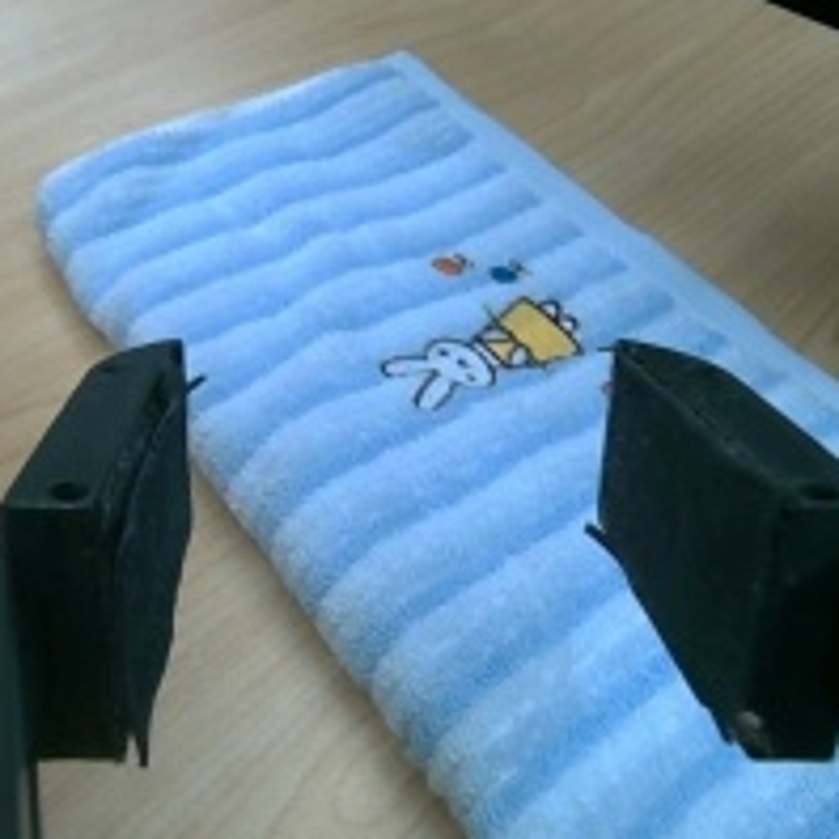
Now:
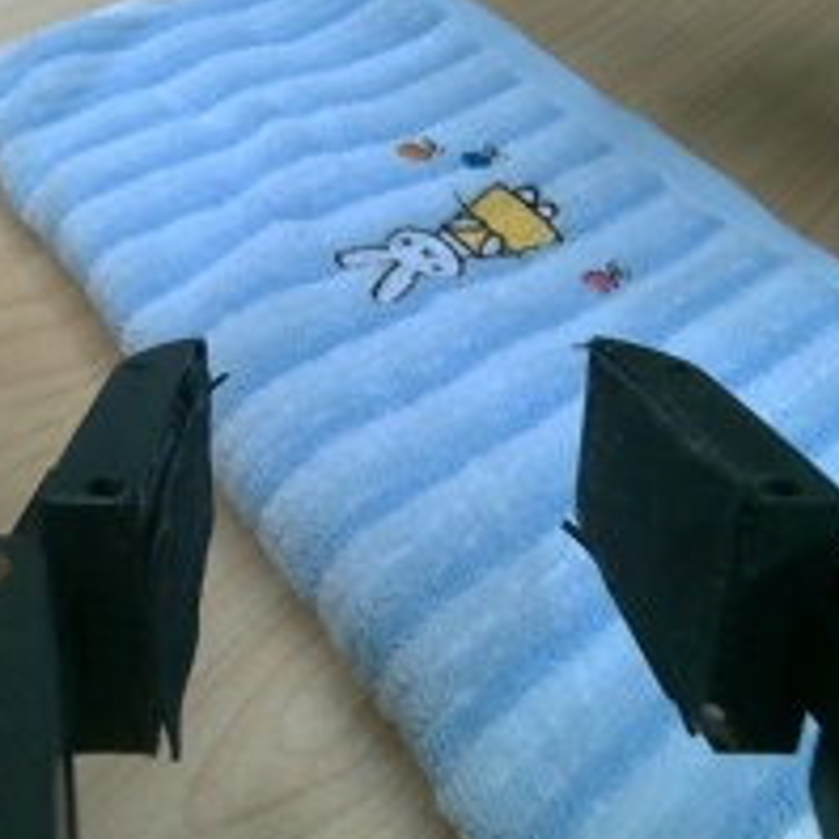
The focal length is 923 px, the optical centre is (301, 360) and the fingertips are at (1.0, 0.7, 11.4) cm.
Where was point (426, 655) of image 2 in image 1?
[473, 736]
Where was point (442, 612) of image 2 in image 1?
[488, 698]
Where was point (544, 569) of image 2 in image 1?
[574, 660]
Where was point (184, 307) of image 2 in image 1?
[245, 410]
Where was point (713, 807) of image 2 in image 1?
out of view
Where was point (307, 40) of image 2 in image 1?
[346, 156]
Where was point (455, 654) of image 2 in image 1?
[500, 736]
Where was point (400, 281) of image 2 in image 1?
[439, 390]
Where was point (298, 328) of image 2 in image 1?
[350, 433]
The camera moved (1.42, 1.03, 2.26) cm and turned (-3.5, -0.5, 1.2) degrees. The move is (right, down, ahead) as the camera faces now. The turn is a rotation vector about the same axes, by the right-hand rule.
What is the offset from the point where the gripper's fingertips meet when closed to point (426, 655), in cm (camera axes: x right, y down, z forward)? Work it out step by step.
Same point in image 1: (473, 736)
Lens distortion: small
With the camera's turn undone = (473, 736) rotated by (3.5, 0.5, -1.2) degrees = (484, 669)
Disparity in x = 484 − 426 = 58 px
Pixels from centre = 484 − 301 = 183 px
Depth = (focal length × move right − pixels from centre × move ahead) ÷ disparity = (923 × 1.42 − 183 × 2.26) ÷ 58 = (1310.66 − 413.58) ÷ 58 = 897.08 ÷ 58 = 15.5 cm
Right of the camera = (x − centre x) × depth ÷ focal length = (426 − 301) × 15.5 ÷ 923 = 2.1 cm
Down from the camera = (y − centre y) × depth ÷ focal length = (655 − 360) × 15.5 ÷ 923 = 5.0 cm
From the fingertips = (right, down, depth) − fingertips = (2.1, 5.0, 15.5) − (1.0, 0.7, 11.4) = (1.1, 4.3, 4.1) cm
Between the fingers? no
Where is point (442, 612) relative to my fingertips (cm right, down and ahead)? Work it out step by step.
Same point in image 1: (488, 698)
Lens distortion: small
With the camera's turn undone = (488, 698) rotated by (3.5, 0.5, -1.2) degrees = (499, 632)
Disparity in x = 499 − 442 = 57 px
Pixels from centre = 499 − 301 = 198 px
Depth = (focal length × move right − pixels from centre × move ahead) ÷ disparity = (923 × 1.42 − 198 × 2.26) ÷ 57 = (1310.66 − 447.48) ÷ 57 = 863.18 ÷ 57 = 15.1 cm
Right of the camera = (x − centre x) × depth ÷ focal length = (442 − 301) × 15.1 ÷ 923 = 2.3 cm
Down from the camera = (y − centre y) × depth ÷ focal length = (612 − 360) × 15.1 ÷ 923 = 4.1 cm
From the fingertips = (right, down, depth) − fingertips = (2.3, 4.1, 15.1) − (1.0, 0.7, 11.4) = (1.3, 3.4, 3.7) cm
Between the fingers? no
